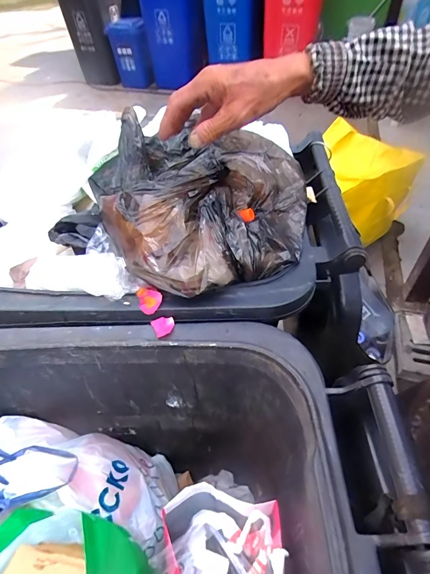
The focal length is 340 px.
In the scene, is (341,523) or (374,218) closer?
(341,523)

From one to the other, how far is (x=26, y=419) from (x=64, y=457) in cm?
10.0

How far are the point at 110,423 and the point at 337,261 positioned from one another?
499mm

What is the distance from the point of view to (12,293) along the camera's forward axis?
0.507 meters

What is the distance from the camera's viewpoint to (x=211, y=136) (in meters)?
0.394

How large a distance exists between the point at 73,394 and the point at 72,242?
0.831ft

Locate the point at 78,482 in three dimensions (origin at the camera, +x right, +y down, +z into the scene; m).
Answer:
(-0.218, 0.312, 0.545)

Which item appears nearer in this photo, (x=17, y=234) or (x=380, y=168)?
(x=17, y=234)

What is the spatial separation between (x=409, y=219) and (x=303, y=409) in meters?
1.831

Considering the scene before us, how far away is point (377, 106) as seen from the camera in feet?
1.312

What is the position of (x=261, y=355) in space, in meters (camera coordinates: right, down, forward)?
(0.059, 0.087, 0.433)

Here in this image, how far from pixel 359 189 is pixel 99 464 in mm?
1483

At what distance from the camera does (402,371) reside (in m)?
1.428

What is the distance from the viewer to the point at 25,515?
19.25 inches

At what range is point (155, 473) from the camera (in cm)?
66.0

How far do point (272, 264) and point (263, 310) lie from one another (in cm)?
6.8

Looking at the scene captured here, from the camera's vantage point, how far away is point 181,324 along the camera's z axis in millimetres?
462

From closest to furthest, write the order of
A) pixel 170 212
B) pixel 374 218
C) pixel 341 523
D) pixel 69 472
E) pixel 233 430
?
pixel 341 523
pixel 170 212
pixel 69 472
pixel 233 430
pixel 374 218

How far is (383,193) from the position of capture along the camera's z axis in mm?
1559

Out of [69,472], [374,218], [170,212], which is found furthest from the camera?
[374,218]

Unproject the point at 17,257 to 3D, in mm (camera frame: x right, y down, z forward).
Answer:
(-317, -47, 548)

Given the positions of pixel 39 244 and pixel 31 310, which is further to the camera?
pixel 39 244

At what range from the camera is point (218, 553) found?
40.7 centimetres
